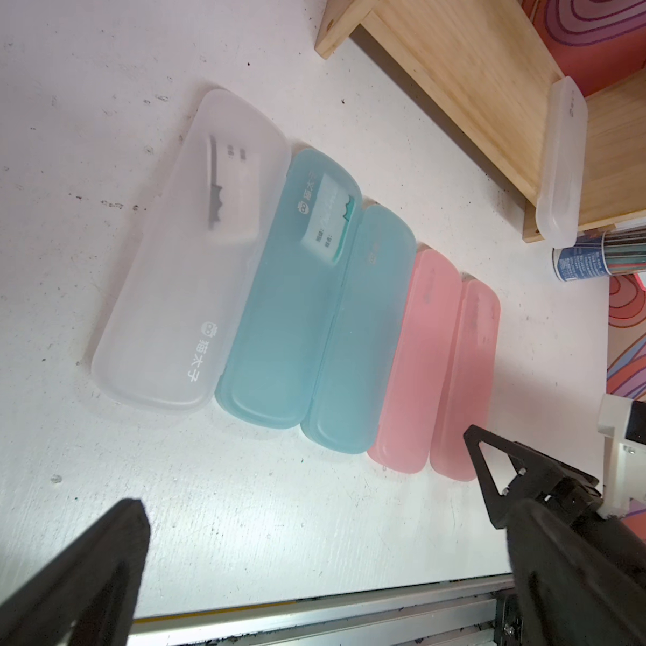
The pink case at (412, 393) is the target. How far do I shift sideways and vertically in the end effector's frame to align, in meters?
The gripper should go 0.077 meters right and 0.145 meters down.
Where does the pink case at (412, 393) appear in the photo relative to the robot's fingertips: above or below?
In the photo, the pink case at (412, 393) is above the robot's fingertips.
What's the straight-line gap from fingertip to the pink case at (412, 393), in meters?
Distance is 0.287 meters.
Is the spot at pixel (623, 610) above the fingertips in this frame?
No.
